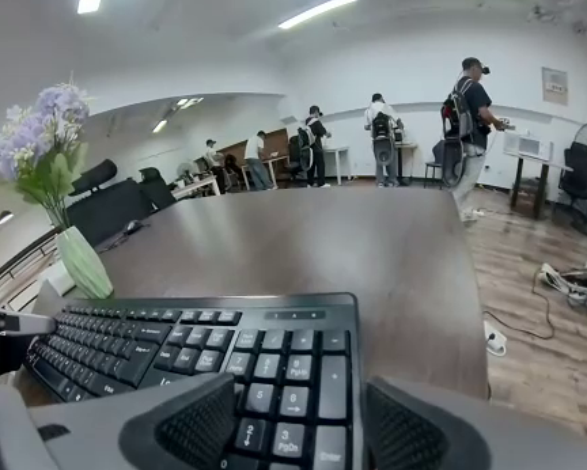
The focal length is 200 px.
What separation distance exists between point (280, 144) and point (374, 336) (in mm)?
5601

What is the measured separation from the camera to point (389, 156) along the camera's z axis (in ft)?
9.53

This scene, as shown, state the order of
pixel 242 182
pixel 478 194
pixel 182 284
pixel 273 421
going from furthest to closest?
pixel 242 182 > pixel 478 194 > pixel 182 284 > pixel 273 421

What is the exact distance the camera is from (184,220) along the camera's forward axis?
2.059 feet

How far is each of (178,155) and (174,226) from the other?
8.03 m

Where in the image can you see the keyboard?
[167, 337]

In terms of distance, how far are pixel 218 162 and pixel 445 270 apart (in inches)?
235.13

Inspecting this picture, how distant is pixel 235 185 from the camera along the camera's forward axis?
21.209ft

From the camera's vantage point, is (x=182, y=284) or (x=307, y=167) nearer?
(x=182, y=284)

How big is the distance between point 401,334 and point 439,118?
4.27 m

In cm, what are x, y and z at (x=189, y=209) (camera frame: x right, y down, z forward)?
(-40.9, -11.0, 77.6)

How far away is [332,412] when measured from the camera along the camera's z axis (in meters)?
0.07

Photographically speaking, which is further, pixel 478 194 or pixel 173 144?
pixel 173 144

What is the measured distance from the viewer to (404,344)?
0.421 ft

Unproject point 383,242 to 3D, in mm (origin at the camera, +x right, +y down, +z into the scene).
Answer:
(125, 8, 272)

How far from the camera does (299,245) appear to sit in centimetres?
30.9

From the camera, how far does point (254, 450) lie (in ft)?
0.21

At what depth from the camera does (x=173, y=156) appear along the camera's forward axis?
22.480 feet
